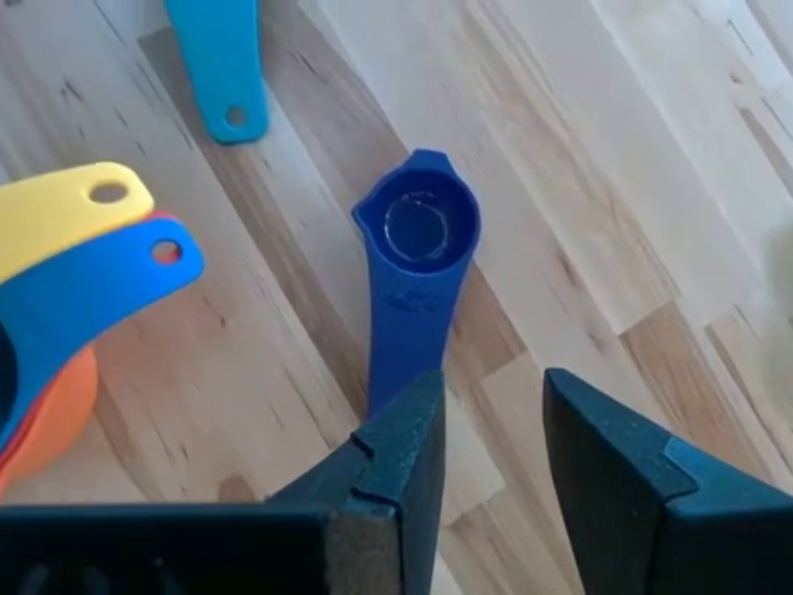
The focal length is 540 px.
Relative to the gripper's current aim, how far over and up or down is the teal cup located at 225,58 (millimeters)? Just the number. Count right and down as positive.
Answer: (-115, -73)
For alignment with the small dark-blue cup located at 415,232, what lateral step should the arm take (millimeters)? Just the number. Use signs: + is right.
Answer: -27
What forward advance puts the fingertips level with the teal cup located at 225,58 (millimeters)? Just the number.
Answer: 176
would 200 millimeters of forward travel leave the gripper short of the small dark-blue cup located at 415,232
(yes/no)
Answer: no
